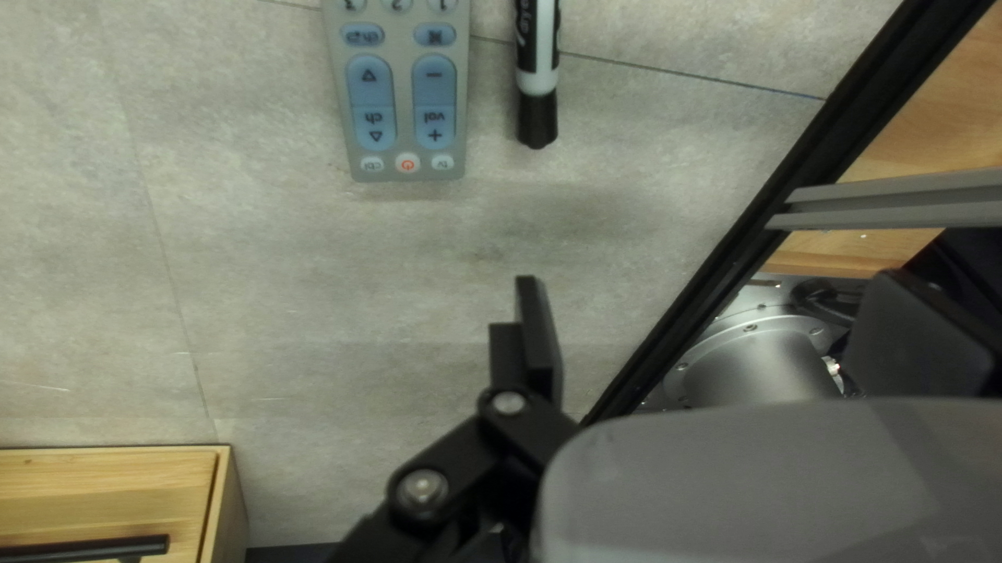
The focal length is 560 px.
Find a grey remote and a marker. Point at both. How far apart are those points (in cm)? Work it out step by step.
Grey remote: at (402, 99), depth ≈ 20.4 cm
Marker: at (537, 73), depth ≈ 20.8 cm
Difference in the image plane ≈ 5.0 cm
Depth difference = 20.8 − 20.4 = 0.4 cm
Total distance = √(difference in the image plane² + depth difference²) = √(5.0² + 0.4²) = 5.0 cm
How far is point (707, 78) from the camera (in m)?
0.238
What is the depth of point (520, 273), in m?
0.322
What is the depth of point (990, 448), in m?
0.075
